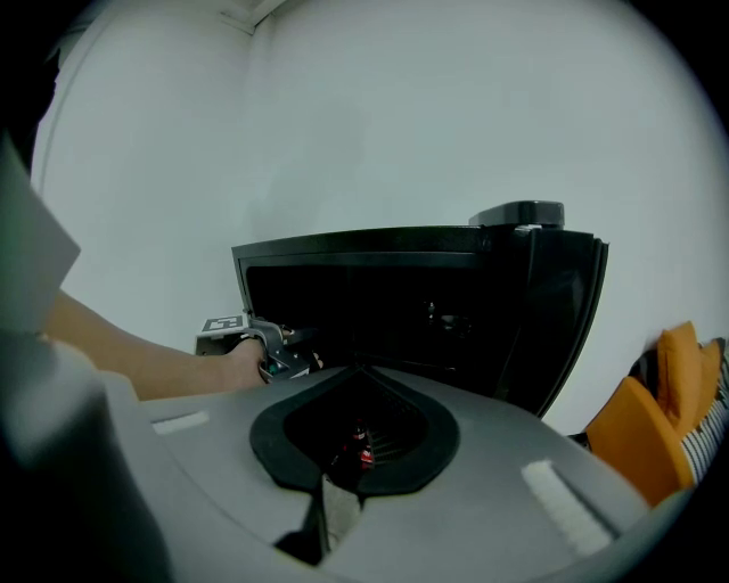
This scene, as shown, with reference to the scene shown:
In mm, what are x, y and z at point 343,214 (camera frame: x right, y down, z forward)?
(-69, -244, 547)

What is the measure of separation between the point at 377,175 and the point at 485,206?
321 millimetres

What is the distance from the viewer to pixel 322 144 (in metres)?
0.496

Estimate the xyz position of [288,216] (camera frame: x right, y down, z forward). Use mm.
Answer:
(-290, -272, 605)

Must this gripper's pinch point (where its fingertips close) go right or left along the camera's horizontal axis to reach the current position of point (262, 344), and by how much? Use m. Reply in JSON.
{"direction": "left", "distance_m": 0.119}

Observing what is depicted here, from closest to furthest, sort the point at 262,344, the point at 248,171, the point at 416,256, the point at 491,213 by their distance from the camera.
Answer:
1. the point at 491,213
2. the point at 416,256
3. the point at 262,344
4. the point at 248,171

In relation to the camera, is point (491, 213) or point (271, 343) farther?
point (271, 343)

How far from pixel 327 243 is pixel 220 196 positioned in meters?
0.882

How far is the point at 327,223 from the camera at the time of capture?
1.866 feet

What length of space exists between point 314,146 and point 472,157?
52.0 centimetres

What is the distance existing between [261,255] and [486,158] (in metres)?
0.560

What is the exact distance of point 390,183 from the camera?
0.462 meters

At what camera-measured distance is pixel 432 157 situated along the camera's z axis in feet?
1.278

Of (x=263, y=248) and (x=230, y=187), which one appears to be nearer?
(x=263, y=248)

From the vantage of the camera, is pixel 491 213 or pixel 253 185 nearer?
pixel 491 213

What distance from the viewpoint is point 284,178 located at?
1.874 feet

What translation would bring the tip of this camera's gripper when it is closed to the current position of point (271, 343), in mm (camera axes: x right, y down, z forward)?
(-108, 16, 87)

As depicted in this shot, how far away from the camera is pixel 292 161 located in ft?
1.796

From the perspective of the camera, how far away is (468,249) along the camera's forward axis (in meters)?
0.122

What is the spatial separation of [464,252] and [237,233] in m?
0.923

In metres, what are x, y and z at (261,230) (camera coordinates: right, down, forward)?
(-0.441, -0.245, 0.656)

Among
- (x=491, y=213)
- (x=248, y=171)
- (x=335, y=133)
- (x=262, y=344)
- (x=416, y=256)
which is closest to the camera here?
(x=491, y=213)

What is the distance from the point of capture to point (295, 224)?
0.604m

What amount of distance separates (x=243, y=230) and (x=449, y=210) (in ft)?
2.758

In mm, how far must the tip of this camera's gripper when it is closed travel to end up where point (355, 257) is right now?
101

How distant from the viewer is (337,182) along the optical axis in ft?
1.713
